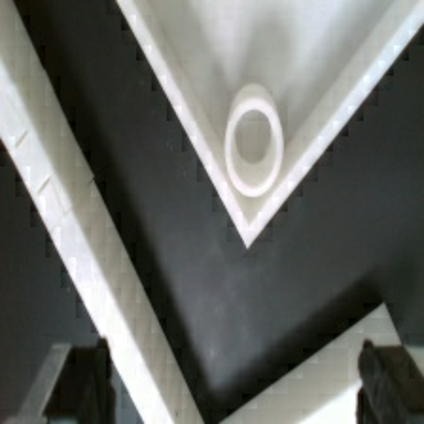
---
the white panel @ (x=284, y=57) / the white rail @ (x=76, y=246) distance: 14.6 centimetres.
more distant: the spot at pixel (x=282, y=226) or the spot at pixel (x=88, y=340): The spot at pixel (x=88, y=340).
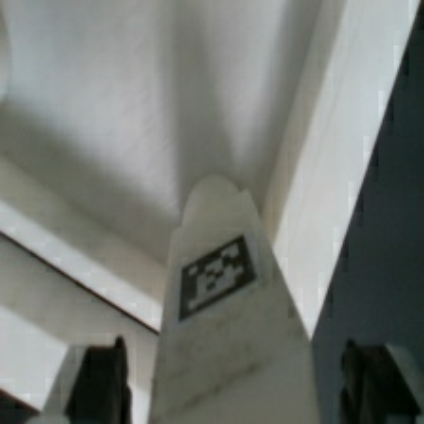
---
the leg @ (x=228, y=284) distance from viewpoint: 7.8 centimetres.
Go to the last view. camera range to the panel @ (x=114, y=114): 13.1 centimetres.
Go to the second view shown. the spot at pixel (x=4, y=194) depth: 11.1 centimetres.
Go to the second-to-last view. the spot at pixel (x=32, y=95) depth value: 18.5 centimetres.
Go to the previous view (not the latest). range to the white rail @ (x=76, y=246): 19.3 centimetres.
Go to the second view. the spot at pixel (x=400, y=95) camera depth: 14.9 centimetres.
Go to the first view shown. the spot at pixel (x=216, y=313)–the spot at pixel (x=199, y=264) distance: 2.6 centimetres.
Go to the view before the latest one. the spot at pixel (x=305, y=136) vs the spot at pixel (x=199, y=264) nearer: The spot at pixel (x=305, y=136).
